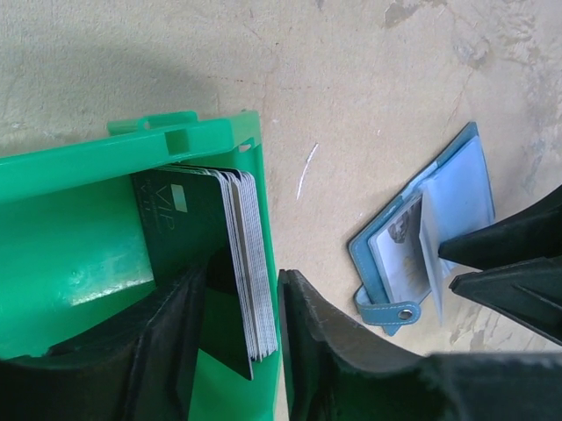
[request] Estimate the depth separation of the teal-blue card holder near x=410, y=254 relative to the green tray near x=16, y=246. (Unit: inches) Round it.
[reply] Approx. 5 inches.
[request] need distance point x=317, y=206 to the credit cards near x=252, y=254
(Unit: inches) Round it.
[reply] Approx. 5 inches.
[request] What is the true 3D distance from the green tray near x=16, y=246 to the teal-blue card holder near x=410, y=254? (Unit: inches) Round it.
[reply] Approx. 10 inches.
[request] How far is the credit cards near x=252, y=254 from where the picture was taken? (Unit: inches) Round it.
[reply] Approx. 5 inches.
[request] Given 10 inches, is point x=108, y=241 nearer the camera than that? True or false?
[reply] True.
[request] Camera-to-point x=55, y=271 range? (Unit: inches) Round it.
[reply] Approx. 6 inches.
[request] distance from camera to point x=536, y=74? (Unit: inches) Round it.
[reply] Approx. 14 inches.
